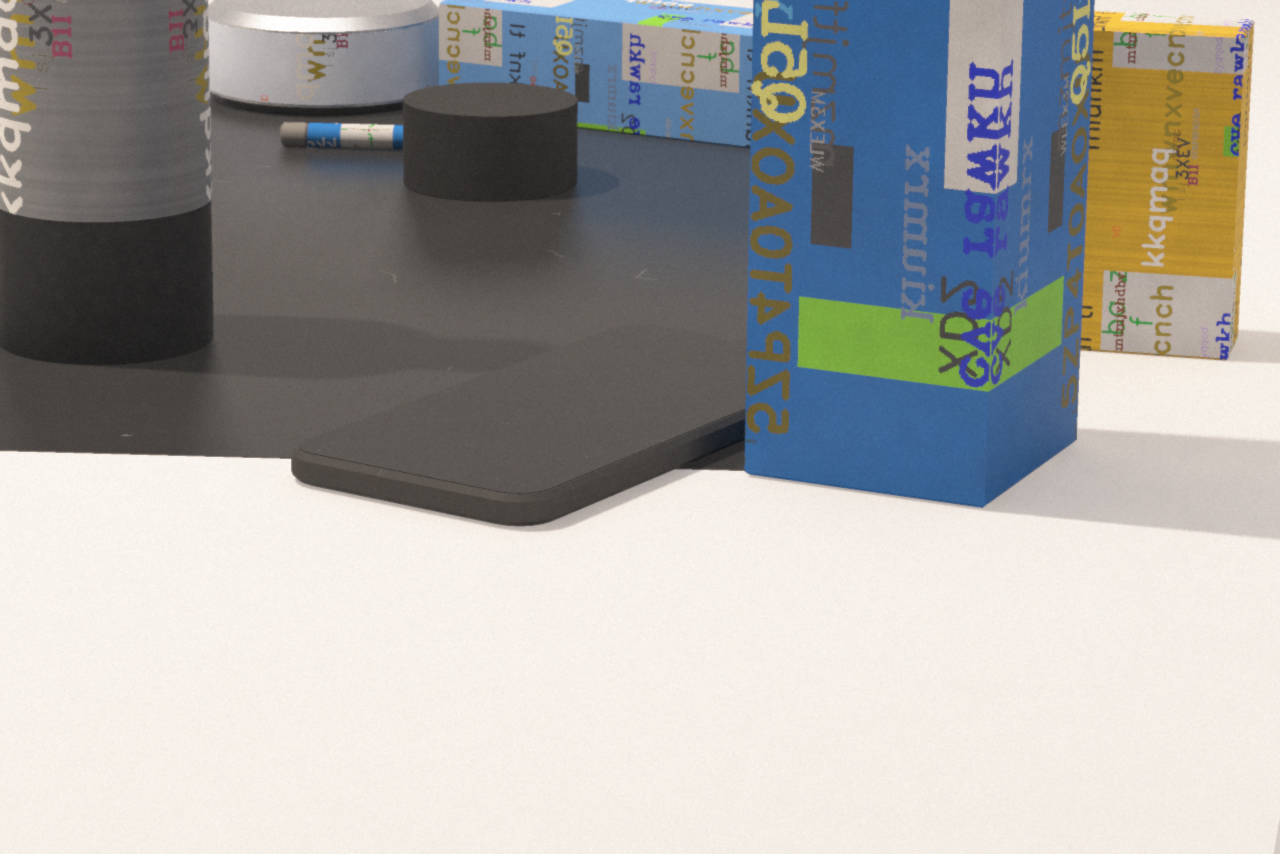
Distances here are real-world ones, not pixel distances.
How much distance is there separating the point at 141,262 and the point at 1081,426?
10.16 inches

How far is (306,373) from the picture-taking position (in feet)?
3.68

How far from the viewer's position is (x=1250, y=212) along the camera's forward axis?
1.33m

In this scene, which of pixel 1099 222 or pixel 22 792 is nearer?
pixel 22 792

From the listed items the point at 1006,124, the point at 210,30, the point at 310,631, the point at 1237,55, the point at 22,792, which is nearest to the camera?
the point at 22,792

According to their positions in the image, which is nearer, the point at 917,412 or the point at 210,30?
the point at 917,412

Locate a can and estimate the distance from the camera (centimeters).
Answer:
(322, 54), 144.8 centimeters

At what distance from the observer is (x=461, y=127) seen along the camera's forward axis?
4.343 feet

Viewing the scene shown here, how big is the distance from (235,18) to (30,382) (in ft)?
1.23

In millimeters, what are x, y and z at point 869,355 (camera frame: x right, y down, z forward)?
(56, -17, 1010)

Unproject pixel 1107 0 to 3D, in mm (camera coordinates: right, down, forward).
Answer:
(193, -176, 1710)

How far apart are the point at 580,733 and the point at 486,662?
0.05 meters

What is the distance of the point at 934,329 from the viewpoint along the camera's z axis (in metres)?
1.00

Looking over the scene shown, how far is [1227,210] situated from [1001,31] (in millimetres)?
181

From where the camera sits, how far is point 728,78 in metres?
1.41

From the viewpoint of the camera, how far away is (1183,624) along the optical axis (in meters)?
0.92

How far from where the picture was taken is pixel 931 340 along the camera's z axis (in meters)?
1.00

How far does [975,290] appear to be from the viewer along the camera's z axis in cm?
99.3
